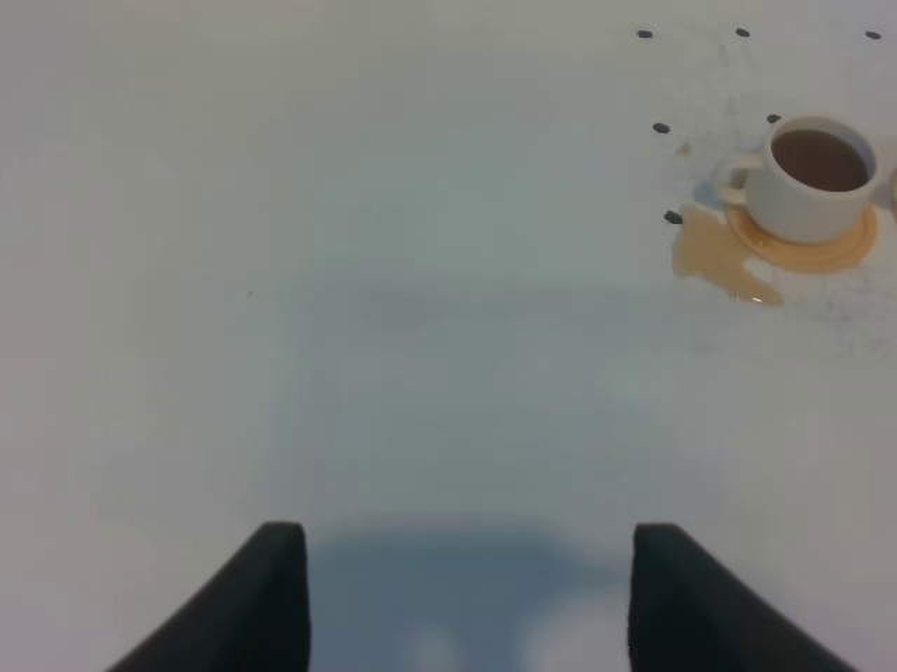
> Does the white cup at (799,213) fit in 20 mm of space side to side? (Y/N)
N
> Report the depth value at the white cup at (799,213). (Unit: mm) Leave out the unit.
375
